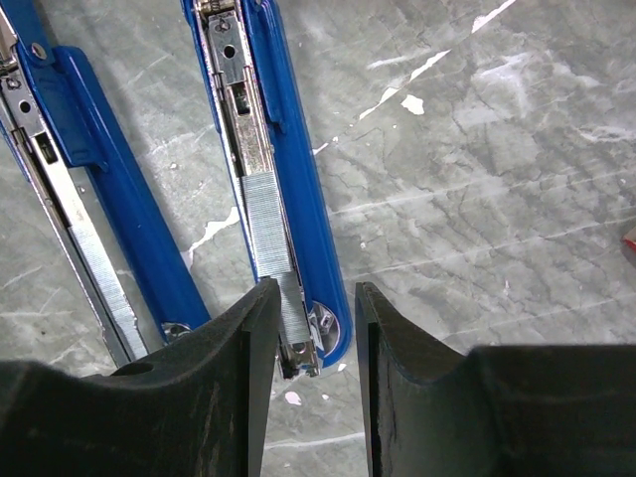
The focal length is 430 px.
Along the camera's viewing axis, the staples at (266, 224) is 156 mm out.
Between the point at (326, 429) and the point at (118, 303), the lens is nearest to the point at (118, 303).
The point at (500, 178) has a depth from the camera of 170 mm.
From the lens, the point at (237, 368) is about 87 mm away.
